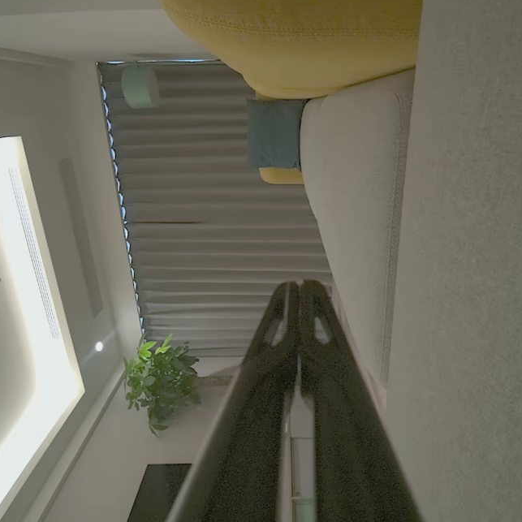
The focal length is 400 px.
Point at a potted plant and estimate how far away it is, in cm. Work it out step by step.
Pixel: (160, 373)
Endpoints: (128, 405), (190, 355)
Size in pixels = √((190 - 128)² + (405 - 355)²) = 80 px
Real size ≈ 70.1 cm
Depth = focal length × real size / size in pixels = 400 × 70.1 / 80 = 350.5 cm
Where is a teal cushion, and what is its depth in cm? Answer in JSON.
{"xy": [275, 114], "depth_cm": 271.2}
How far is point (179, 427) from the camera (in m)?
3.525
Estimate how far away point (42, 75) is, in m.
3.138
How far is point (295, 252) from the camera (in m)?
4.078
